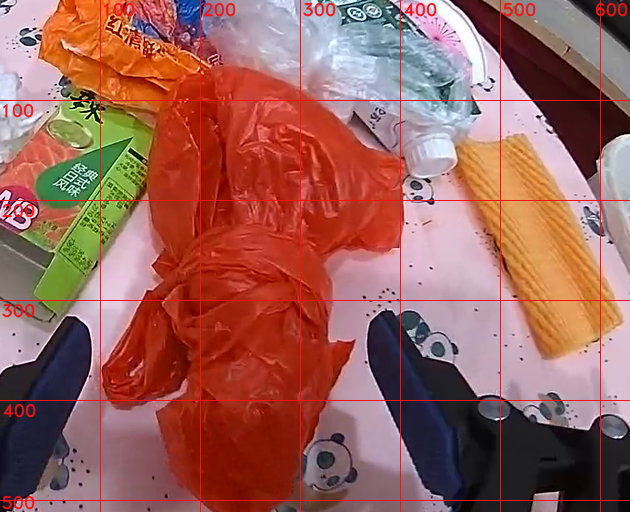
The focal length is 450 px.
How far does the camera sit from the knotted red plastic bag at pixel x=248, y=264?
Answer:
Roughly 13.4 centimeters
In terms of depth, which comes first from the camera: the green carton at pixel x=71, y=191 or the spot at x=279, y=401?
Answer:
The spot at x=279, y=401
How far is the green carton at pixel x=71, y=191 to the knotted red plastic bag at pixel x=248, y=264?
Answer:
Roughly 8.4 centimeters
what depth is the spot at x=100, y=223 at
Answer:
Roughly 16.4 centimeters
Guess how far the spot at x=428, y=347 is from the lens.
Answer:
Roughly 19.2 centimeters
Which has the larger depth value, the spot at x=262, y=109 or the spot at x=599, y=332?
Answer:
The spot at x=599, y=332
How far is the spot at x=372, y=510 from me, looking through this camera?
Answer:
Roughly 15.1 centimeters
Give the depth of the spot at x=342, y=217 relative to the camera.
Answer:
Roughly 15.7 centimeters
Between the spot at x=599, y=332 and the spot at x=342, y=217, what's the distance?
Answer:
Roughly 16.2 centimeters
